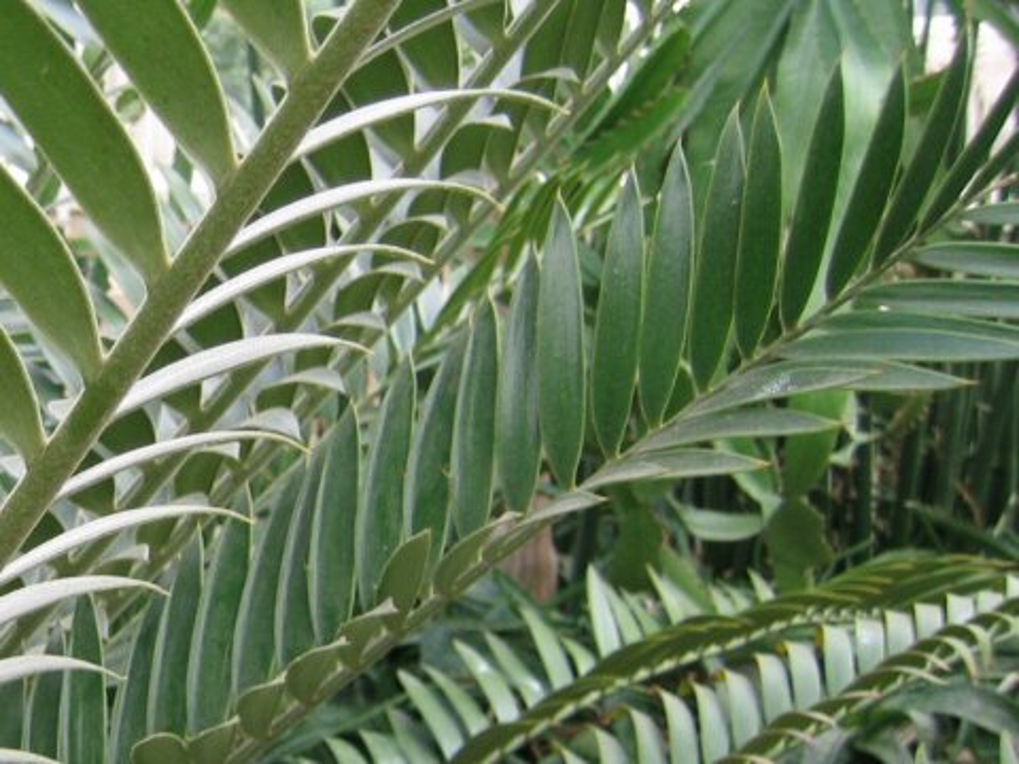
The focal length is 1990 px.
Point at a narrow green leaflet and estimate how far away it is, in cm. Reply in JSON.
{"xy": [561, 349], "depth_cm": 98.6}
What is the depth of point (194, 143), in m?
0.73
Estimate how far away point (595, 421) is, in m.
1.01
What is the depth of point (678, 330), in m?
1.00
